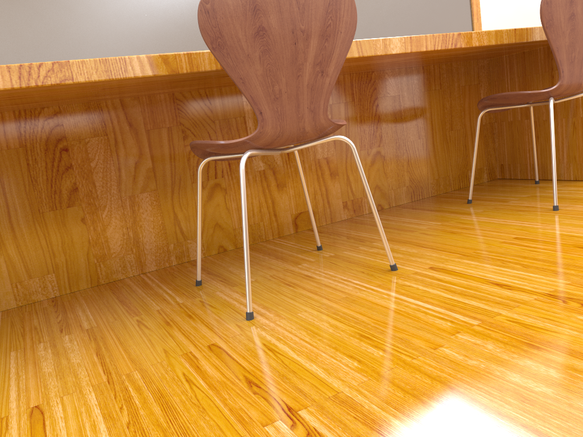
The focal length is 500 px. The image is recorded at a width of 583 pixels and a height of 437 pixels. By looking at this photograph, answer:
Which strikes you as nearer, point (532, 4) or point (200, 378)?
point (200, 378)

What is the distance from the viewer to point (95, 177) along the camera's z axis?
155 centimetres

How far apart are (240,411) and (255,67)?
69 cm

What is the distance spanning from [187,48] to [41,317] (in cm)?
96

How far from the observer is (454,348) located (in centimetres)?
83

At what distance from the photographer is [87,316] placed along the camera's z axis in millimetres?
1296

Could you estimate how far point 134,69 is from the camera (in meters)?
1.15

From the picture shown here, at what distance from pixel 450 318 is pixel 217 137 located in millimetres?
1059

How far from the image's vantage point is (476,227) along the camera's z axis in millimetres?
1585

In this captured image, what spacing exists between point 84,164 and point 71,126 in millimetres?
116

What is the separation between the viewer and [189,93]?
1.67 m

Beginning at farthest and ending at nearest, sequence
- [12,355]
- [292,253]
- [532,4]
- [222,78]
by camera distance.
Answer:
[532,4] > [292,253] > [222,78] > [12,355]

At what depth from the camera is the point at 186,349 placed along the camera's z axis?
100 cm

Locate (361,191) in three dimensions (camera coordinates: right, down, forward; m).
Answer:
(0.28, -0.11, 2.03)

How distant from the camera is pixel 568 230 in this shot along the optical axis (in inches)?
55.0

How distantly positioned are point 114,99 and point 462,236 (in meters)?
1.13

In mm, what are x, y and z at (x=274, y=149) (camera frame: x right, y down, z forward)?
(-43, -178, 1298)

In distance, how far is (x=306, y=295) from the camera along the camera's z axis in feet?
3.94

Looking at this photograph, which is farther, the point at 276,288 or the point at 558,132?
the point at 558,132

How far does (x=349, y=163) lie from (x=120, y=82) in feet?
3.37

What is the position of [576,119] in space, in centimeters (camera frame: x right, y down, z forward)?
(114, -39, 202)

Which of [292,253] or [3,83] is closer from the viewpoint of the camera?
[3,83]

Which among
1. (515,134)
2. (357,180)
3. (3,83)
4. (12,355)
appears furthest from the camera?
(515,134)
